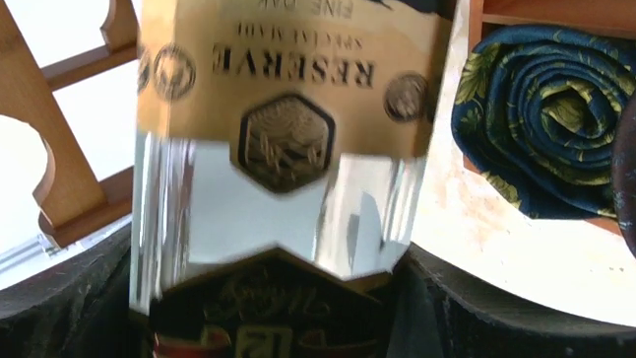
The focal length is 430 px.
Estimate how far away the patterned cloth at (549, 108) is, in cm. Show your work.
True size: about 7.9 cm
Endpoints: (518, 208), (574, 30)
Size in pixels = sqrt((574 - 518)^2 + (208 - 30)^2) = 187 px
Distance = focal length * true size / size in pixels = 430 * 7.9 / 187 = 18.2 cm
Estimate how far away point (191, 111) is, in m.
0.087
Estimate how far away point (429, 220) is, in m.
0.374
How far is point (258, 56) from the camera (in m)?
0.085
